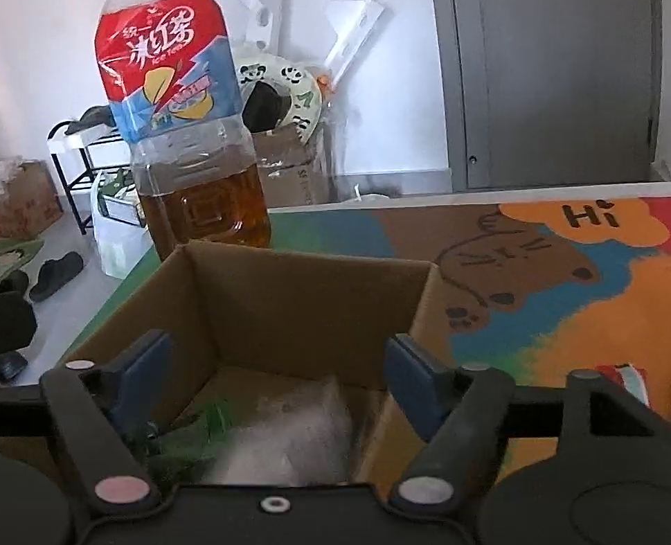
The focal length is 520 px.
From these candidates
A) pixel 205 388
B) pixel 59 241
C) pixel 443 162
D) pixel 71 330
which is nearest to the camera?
pixel 205 388

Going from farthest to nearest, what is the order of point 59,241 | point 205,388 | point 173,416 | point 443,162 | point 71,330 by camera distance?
point 59,241 > point 443,162 > point 71,330 > point 205,388 > point 173,416

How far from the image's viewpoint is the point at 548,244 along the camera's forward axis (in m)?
0.418

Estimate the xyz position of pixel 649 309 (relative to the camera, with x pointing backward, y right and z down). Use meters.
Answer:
(-0.331, 0.232, 0.033)

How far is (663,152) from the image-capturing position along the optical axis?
1670 mm

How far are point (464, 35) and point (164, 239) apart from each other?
1585mm

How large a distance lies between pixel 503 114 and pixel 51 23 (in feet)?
6.270

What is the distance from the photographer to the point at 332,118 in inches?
72.99

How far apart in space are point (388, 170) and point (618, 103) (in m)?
0.968

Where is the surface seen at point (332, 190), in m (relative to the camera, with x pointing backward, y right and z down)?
(-1.998, -0.012, -0.320)

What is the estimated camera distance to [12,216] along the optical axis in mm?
2139

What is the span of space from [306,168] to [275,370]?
4.733ft

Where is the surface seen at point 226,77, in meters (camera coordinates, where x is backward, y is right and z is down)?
(-0.370, -0.082, -0.149)

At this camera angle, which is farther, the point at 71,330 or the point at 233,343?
the point at 71,330

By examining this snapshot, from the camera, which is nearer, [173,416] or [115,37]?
[173,416]

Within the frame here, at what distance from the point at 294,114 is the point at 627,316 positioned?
1410 millimetres

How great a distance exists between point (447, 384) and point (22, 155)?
270.9cm

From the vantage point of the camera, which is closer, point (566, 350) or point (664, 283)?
point (566, 350)

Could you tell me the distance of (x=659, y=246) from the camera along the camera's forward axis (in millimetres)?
386

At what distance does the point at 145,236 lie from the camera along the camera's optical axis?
171.7 centimetres

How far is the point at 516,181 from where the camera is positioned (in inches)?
76.92

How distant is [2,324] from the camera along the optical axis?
0.133 metres

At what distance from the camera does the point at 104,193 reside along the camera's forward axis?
1.726 meters
